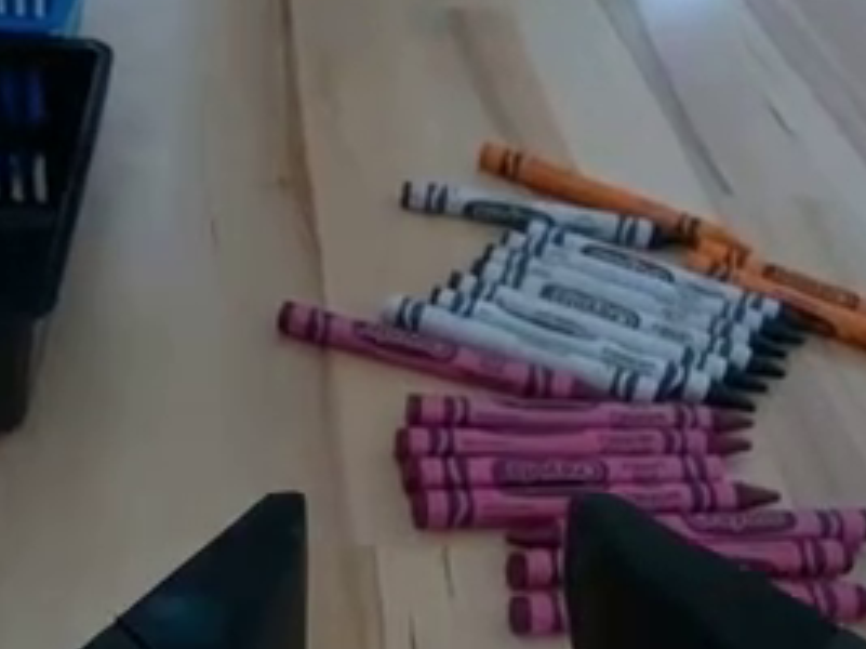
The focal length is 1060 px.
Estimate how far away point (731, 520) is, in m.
0.25
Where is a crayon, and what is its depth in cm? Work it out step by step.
Position in the image: (319, 329)
Opposite edges: (281, 318), (596, 398)
Apparent size = sqrt((596 - 281)^2 + (398 - 318)^2) = 325 px
Physical size: about 8.6 cm
Depth = focal length * physical size / apparent size = 1060 * 8.6 / 325 = 28.0 cm
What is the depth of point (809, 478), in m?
0.27
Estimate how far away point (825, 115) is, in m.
0.41
